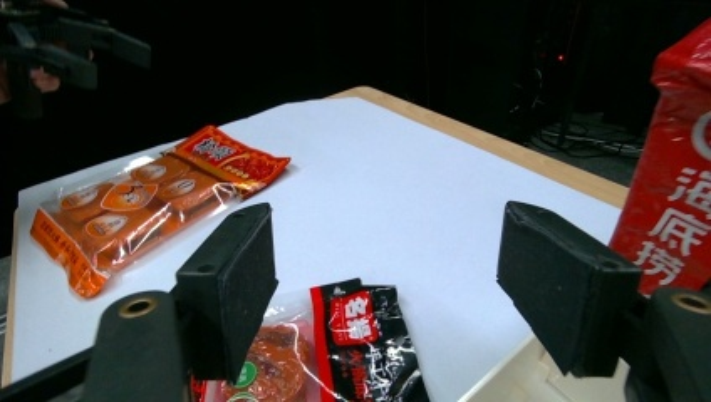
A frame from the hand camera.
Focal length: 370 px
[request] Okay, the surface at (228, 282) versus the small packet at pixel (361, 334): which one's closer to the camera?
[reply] The surface at (228, 282)
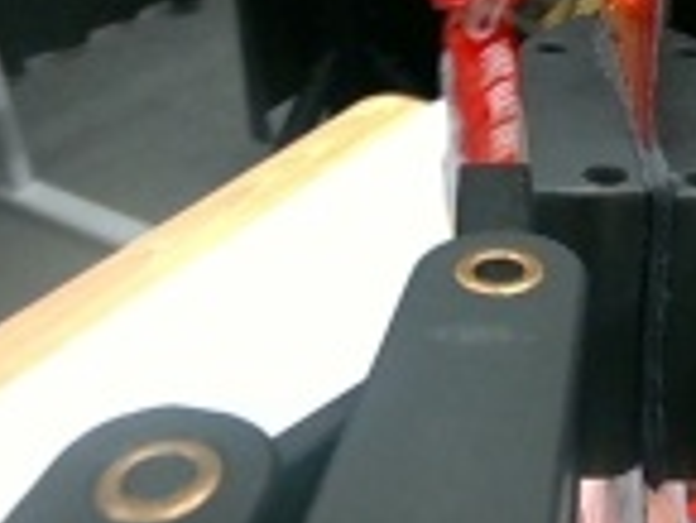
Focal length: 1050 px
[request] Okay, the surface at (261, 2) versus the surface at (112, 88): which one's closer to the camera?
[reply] The surface at (261, 2)
